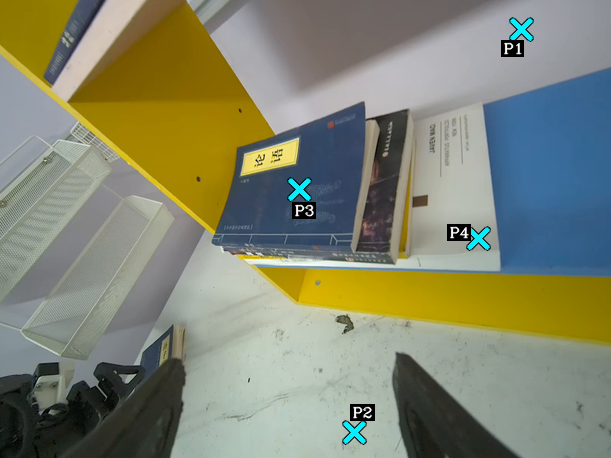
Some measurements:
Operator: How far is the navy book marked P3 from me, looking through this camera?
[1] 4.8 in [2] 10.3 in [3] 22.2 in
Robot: 2
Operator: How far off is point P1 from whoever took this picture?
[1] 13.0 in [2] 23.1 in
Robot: 1
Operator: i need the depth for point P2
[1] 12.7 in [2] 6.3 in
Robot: 1
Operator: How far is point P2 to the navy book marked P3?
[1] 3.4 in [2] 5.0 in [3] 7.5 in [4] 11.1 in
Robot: 4
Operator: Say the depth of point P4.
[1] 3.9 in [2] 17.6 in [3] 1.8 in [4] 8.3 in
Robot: 4
